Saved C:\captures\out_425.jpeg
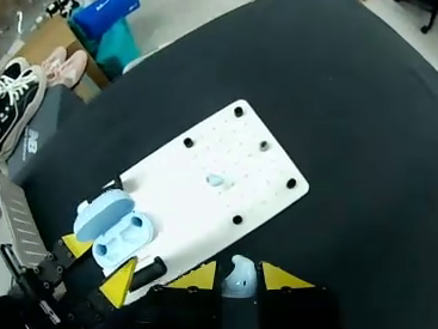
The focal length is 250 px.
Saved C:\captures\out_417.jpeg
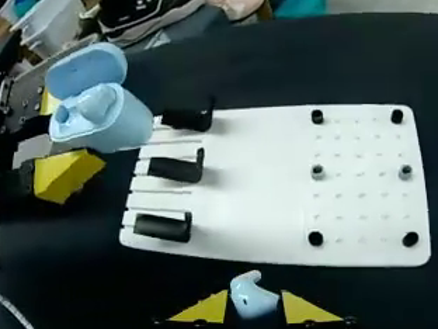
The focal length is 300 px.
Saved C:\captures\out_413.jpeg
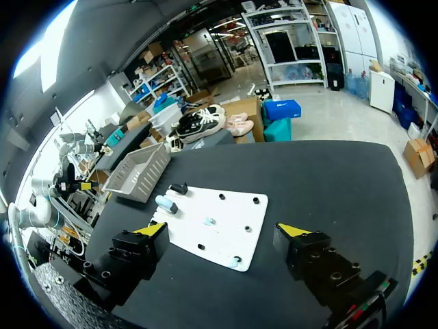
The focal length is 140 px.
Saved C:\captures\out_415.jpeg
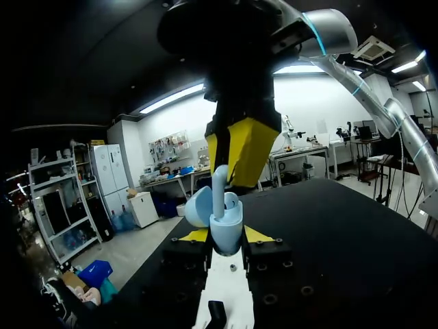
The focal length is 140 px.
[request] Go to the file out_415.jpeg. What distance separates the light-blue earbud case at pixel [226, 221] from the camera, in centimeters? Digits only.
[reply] 8.8
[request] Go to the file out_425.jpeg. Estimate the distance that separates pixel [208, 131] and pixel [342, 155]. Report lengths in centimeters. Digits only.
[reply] 19.1
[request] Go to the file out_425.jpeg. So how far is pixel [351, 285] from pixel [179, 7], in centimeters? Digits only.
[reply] 185.7
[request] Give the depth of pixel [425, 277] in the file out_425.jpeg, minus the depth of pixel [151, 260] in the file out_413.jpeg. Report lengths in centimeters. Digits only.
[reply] 18.3
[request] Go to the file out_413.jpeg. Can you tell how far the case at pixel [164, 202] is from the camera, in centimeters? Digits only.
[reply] 32.3
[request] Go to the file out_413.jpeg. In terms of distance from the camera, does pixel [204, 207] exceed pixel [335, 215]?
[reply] yes
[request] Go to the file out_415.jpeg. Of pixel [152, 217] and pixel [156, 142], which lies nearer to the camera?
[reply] pixel [152, 217]
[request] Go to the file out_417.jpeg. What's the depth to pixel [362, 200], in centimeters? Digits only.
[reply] 23.0
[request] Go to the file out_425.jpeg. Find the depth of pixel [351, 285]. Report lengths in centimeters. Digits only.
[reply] 26.8
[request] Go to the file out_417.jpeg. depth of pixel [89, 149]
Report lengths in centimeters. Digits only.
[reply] 13.6
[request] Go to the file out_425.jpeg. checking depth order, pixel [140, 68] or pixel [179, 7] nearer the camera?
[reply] pixel [140, 68]
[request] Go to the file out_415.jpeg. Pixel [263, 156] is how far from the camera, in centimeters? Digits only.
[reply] 8.2
